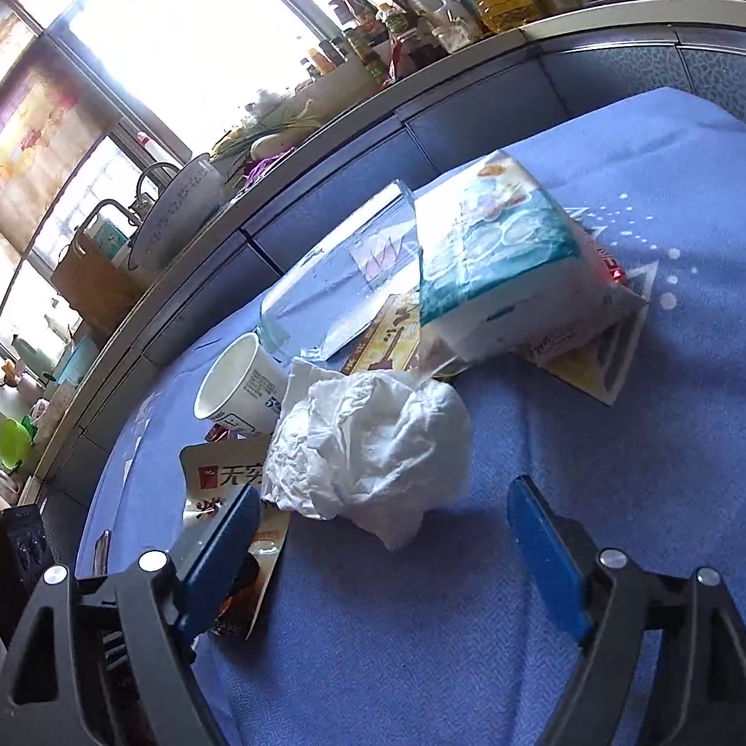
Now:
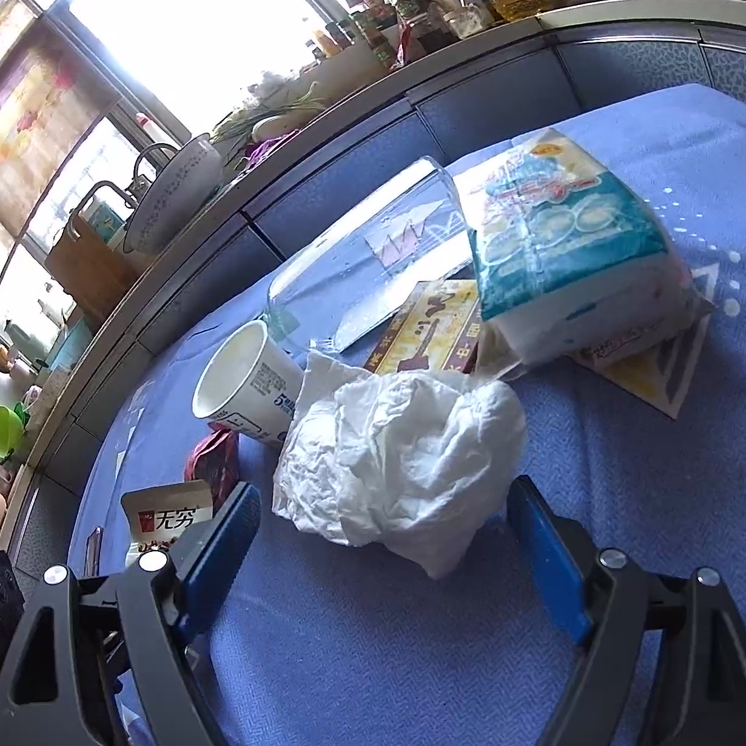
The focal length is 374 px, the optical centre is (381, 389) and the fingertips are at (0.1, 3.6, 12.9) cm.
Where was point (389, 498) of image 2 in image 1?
[352, 477]
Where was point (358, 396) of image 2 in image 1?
[330, 392]
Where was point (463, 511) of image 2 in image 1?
[409, 488]
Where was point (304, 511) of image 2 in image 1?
[284, 492]
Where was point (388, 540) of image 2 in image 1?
[351, 513]
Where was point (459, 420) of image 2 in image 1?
[410, 412]
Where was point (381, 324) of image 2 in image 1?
[361, 334]
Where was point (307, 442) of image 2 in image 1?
[288, 435]
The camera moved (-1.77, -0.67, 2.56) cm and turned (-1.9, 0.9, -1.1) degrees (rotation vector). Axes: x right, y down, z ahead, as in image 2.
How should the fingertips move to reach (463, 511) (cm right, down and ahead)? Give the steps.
Match in image 1: (409, 488)
Lens distortion: small
With the camera's turn undone = (409, 488) rotated by (1.9, -0.9, 1.1) degrees = (401, 475)
Disparity in x = 401 - 463 = -62 px
Pixels from centre = 401 - 381 = 20 px
Depth = (focal length * move right - pixels from centre * move ahead) / disparity = (374 * (-1.77) - 20 * 2.56) / (-62) = (-661.98 - 51.2) / (-62) = -713.18 / (-62) = 11.5 cm
Right of the camera ~ 2.6 cm
Down from the camera ~ 4.0 cm
Offset = (right, down, depth) - fingertips = (2.6, 4.0, 11.5) - (0.1, 3.6, 12.9) = (2.5, 0.4, -1.4) cm
Between the fingers? maybe
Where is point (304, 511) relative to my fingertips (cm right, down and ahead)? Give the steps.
Match in image 1: (284, 492)
Lens distortion: small
With the camera's turn undone = (284, 492) rotated by (1.9, -0.9, 1.1) degrees = (277, 477)
Disparity in y = 477 - 511 = -34 px
Pixels from centre = 477 - 389 = 88 px
Depth = (focal length * move down - pixels from centre * move ahead) / disparity = (374 * (-0.67) - 88 * 2.56) / (-34) = (-250.58 - 225.28) / (-34) = -475.86 / (-34) = 14.0 cm
Right of the camera ~ -3.1 cm
Down from the camera ~ 4.8 cm
Offset = (right, down, depth) - fingertips = (-3.1, 4.8, 14.0) - (0.1, 3.6, 12.9) = (-3.2, 1.2, 1.1) cm
Between the fingers? maybe
